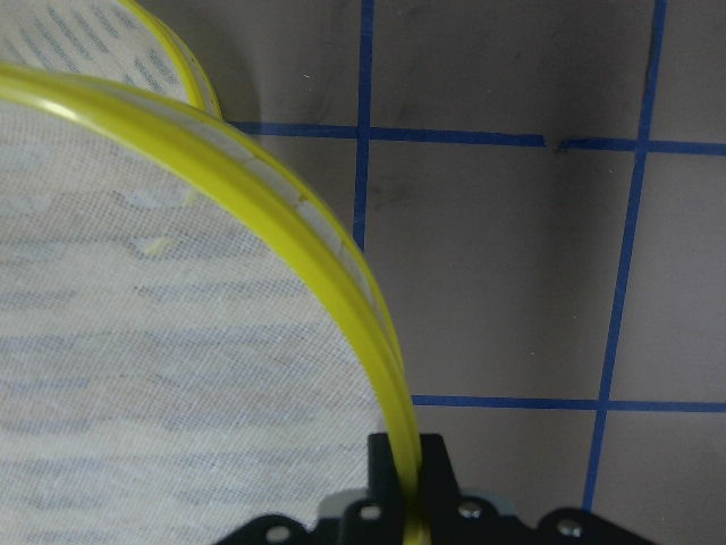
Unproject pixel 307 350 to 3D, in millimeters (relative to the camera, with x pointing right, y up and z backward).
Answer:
(-18, -23, -151)

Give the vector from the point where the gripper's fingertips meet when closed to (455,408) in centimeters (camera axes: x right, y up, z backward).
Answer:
(7.0, -7.0, -33.3)

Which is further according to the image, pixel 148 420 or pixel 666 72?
pixel 666 72

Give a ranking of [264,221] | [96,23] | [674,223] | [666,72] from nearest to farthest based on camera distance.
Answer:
1. [264,221]
2. [96,23]
3. [666,72]
4. [674,223]

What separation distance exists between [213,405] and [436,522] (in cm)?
7.8

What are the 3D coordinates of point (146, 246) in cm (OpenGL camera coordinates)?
(-6.1, 0.6, -14.3)

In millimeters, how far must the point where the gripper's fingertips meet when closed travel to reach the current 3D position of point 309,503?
35

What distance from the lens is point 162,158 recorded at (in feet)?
0.342

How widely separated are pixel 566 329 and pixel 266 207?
42.5 cm

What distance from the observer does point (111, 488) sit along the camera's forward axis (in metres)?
0.165

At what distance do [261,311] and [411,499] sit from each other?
64 mm

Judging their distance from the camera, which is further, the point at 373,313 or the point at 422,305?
the point at 422,305

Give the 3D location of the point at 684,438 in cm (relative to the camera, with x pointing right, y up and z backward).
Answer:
(30.5, -16.4, -50.6)

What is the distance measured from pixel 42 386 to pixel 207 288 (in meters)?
0.060

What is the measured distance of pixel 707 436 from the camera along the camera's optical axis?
50.5cm

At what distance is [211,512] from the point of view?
16.9 centimetres

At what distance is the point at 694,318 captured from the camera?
478 millimetres

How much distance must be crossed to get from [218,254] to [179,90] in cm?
30.2

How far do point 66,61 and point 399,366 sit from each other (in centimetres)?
38.2

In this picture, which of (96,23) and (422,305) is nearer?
(96,23)

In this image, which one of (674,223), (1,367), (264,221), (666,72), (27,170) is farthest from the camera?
(674,223)

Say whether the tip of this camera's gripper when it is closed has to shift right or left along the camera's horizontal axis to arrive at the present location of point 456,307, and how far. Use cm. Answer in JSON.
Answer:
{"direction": "right", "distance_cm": 6.7}

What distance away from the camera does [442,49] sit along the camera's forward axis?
42.3cm

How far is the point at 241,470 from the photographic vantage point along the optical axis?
0.540ft

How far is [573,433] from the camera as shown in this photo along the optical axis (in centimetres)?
50.1

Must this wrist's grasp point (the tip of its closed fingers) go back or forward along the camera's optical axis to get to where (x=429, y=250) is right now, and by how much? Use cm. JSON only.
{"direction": "forward", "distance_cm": 29.9}

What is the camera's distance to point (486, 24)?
16.51 inches
